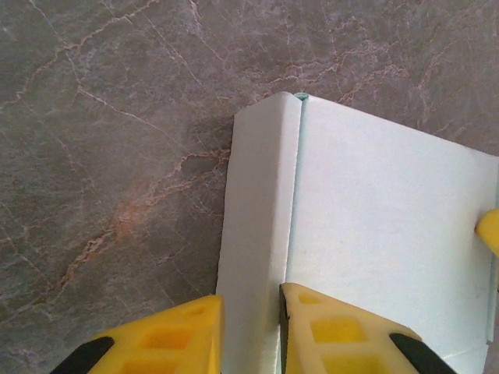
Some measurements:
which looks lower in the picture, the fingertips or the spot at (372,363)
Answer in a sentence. In the picture, the spot at (372,363) appears lower than the fingertips.
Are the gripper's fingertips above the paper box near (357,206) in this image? No.
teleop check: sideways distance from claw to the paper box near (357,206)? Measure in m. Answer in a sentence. I need to move sideways to line up with the paper box near (357,206), and the move is 0.039 meters to the right.
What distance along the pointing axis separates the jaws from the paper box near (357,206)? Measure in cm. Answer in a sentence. The along-axis distance from the fingertips to the paper box near (357,206) works out to 2.9 centimeters.
